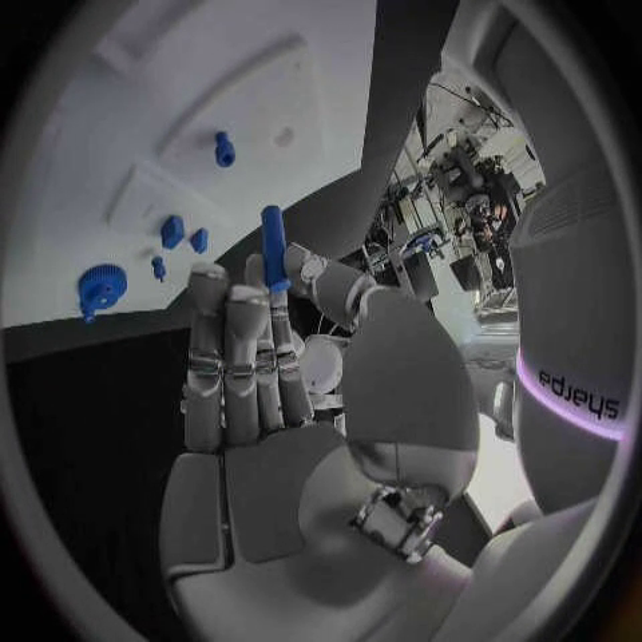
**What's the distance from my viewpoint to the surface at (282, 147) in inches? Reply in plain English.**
Maybe 5.0 inches.

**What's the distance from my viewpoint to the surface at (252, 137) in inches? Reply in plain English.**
Maybe 4.0 inches.

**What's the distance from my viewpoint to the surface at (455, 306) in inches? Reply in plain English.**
Maybe 114.3 inches.

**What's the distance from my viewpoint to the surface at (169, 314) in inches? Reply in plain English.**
Maybe 12.7 inches.

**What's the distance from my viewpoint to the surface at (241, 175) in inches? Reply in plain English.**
Maybe 5.3 inches.

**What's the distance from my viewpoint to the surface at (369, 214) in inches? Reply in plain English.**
Maybe 15.0 inches.

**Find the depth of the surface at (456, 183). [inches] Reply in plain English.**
I'd estimate 60.1 inches.

